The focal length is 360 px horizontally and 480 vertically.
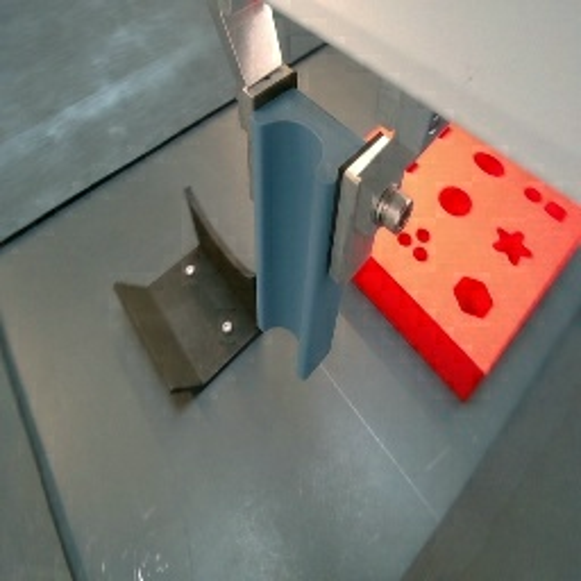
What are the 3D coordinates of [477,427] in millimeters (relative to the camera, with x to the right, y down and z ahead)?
(180, 94, 327)

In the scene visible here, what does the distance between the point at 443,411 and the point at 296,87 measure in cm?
28.7

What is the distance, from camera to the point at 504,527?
0.838ft

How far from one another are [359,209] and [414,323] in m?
0.263

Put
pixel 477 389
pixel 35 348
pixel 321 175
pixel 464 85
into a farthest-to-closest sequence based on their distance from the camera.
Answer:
pixel 35 348 > pixel 477 389 > pixel 321 175 > pixel 464 85

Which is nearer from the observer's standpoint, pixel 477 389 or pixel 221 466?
pixel 221 466

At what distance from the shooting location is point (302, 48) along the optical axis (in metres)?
0.614

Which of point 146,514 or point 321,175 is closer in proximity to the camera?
point 321,175

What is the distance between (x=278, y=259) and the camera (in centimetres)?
16.8

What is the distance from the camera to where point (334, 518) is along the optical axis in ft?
0.980

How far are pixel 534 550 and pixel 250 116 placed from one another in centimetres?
27.3

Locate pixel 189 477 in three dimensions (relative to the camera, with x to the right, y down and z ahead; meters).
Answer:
(-0.085, 0.124, 0.317)

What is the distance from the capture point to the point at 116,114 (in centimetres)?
49.5

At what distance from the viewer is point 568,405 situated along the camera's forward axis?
0.299 m

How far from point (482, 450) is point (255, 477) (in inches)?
8.09

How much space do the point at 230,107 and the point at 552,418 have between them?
19.97 inches

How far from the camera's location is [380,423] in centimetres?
33.3

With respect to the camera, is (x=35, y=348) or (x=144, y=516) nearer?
(x=144, y=516)

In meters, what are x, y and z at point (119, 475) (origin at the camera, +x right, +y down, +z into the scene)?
(-0.149, 0.124, 0.320)

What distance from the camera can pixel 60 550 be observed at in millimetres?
284

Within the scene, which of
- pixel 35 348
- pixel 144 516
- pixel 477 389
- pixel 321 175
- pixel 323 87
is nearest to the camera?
pixel 321 175

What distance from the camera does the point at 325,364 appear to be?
0.361m

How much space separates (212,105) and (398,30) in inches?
20.71
